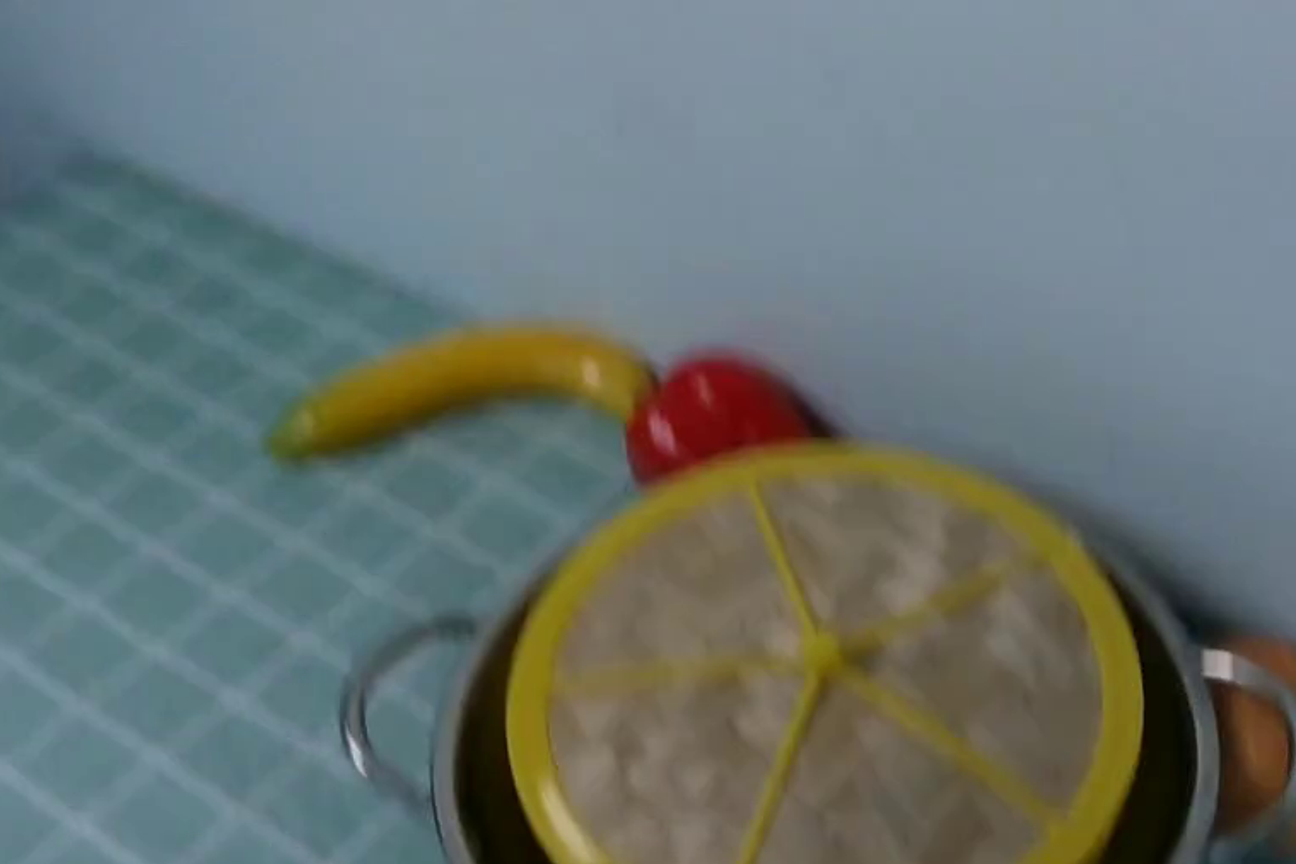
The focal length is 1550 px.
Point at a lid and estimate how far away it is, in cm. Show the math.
Position in the image: (830, 706)
Edge pixels: (507, 715), (1141, 715)
Apparent size = 1141 - 507 = 634 px
Physical size ≈ 20.7 cm
Distance = focal length × physical size / apparent size = 1550 × 20.7 / 634 = 50.6 cm
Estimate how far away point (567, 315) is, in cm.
76.2
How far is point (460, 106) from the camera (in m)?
0.690
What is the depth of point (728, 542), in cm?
53.6
